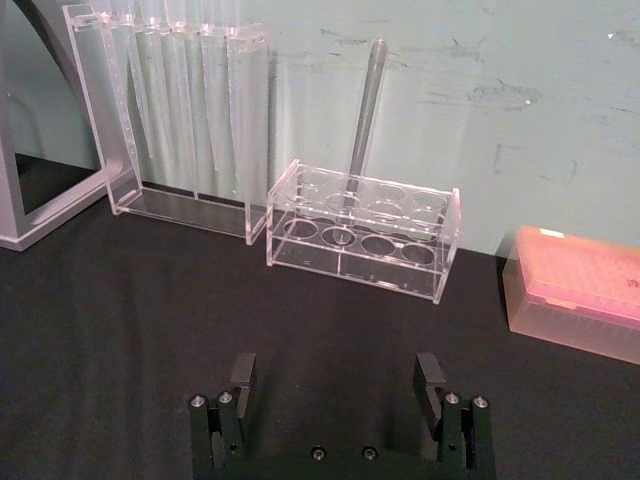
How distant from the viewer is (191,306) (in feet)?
1.004

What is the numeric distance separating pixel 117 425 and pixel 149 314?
3.44 inches

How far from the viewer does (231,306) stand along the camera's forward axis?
31.0 centimetres

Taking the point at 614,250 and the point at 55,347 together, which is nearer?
the point at 55,347

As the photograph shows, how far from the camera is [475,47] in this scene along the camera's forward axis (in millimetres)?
303

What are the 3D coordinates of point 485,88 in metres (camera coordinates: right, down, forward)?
(0.136, -0.123, 0.317)

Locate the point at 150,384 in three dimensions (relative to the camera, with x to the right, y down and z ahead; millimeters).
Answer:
(-106, 92, 249)

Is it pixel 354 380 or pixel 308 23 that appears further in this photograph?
pixel 308 23

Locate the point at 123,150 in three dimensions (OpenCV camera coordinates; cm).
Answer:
(-19.4, -9.0, 39.2)

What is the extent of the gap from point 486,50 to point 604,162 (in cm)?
13.6

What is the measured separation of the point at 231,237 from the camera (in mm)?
385

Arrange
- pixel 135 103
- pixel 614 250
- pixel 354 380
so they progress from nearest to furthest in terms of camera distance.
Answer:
pixel 354 380 < pixel 614 250 < pixel 135 103

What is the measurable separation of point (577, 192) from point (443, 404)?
28.9 cm

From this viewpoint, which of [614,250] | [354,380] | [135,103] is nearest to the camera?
[354,380]

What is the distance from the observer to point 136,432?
22.4 cm

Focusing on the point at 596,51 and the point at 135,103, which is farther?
the point at 135,103

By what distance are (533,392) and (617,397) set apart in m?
0.060

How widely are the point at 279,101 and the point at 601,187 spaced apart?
29.3 cm

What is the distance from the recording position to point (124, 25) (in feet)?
1.010

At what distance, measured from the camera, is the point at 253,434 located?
0.229 metres

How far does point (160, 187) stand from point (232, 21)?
203 millimetres

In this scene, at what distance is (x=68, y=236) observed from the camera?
14.37 inches

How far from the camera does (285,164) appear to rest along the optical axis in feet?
1.334
